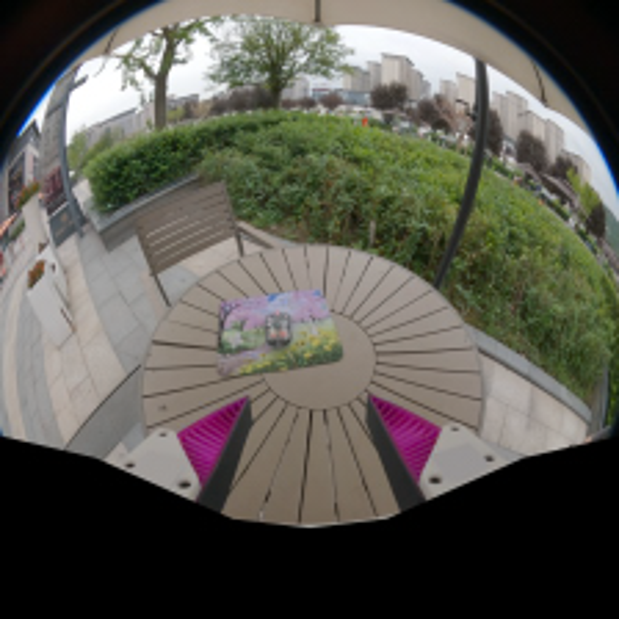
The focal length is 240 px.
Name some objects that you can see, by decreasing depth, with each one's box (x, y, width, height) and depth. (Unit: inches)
- brown slatted chair: [135, 180, 136, 127]; 39.9 in
- colorful floral placemat: [218, 290, 125, 86]; 22.1 in
- small metallic object: [265, 312, 28, 36]; 21.3 in

